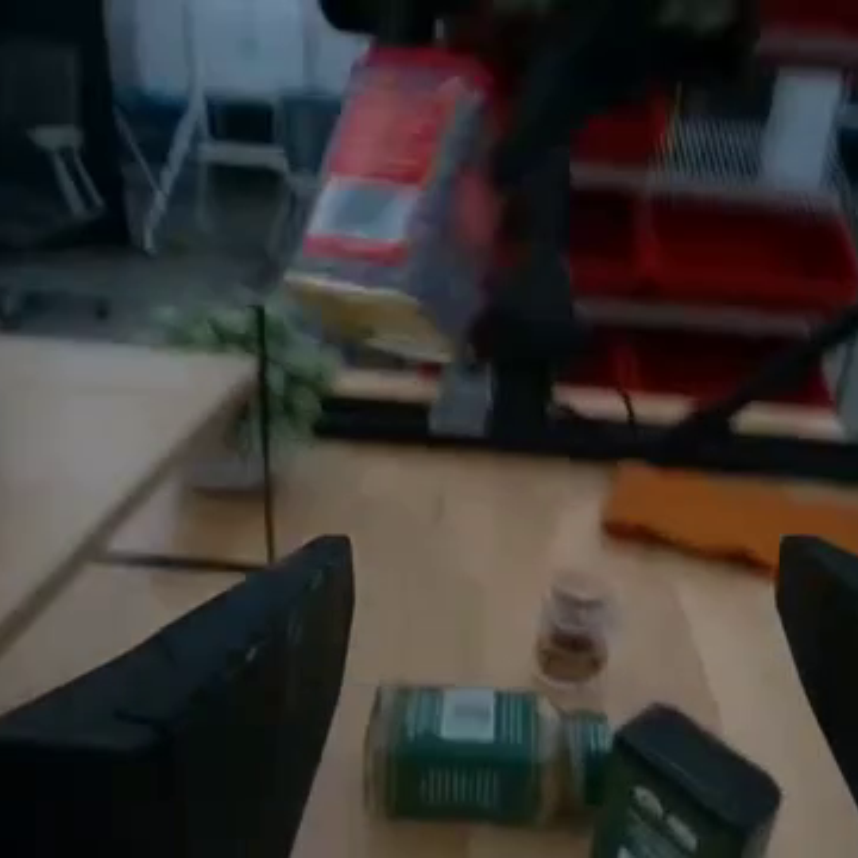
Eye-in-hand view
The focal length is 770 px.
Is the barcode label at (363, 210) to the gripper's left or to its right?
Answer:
Left.
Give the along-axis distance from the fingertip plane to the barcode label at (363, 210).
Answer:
Approximately 143 millimetres.
